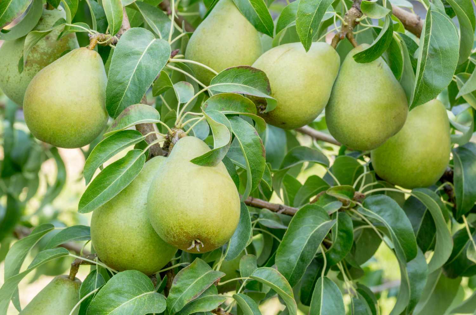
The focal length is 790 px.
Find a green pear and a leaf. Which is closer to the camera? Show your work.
Green pear: at (193, 200), depth ≈ 60.0 cm
Leaf: at (435, 57), depth ≈ 68.1 cm
Comparison: 60.0 < 68.1
Answer: green pear
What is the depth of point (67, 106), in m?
0.665
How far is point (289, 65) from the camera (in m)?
0.718
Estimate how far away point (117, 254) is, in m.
0.642
